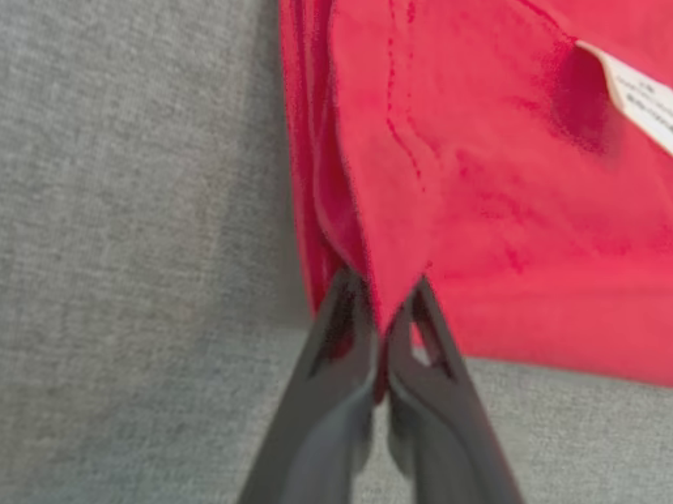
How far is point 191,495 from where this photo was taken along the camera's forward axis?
0.385ft

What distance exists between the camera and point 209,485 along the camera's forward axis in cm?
11.9

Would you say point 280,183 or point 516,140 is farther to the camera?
point 516,140

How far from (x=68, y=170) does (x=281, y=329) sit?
4.8 cm

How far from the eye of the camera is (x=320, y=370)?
0.08m

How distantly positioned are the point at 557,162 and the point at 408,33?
0.05m

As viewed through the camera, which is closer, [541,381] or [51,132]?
[51,132]

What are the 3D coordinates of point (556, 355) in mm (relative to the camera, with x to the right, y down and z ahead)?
(59, 28, 171)

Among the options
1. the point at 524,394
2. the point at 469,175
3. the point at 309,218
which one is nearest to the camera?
the point at 309,218

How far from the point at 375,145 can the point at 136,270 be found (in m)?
0.05

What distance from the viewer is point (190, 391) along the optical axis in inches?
4.52

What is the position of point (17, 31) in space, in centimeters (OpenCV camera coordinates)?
(-4.8, -3.3, 9.6)

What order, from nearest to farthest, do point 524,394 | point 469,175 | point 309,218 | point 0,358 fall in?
point 0,358, point 309,218, point 469,175, point 524,394

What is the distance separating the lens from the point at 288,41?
12.2 centimetres

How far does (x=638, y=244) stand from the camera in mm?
188

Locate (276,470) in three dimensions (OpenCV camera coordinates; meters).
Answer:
(-0.006, 0.023, 0.066)

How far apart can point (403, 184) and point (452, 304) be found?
3.7 cm

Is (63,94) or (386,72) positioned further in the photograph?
(386,72)

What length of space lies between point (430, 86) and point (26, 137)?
8.4 centimetres

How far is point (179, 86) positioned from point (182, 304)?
38 mm

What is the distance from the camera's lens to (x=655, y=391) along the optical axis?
20.7 cm

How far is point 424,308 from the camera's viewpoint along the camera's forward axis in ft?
0.32

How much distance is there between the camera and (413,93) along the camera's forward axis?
14.0 centimetres
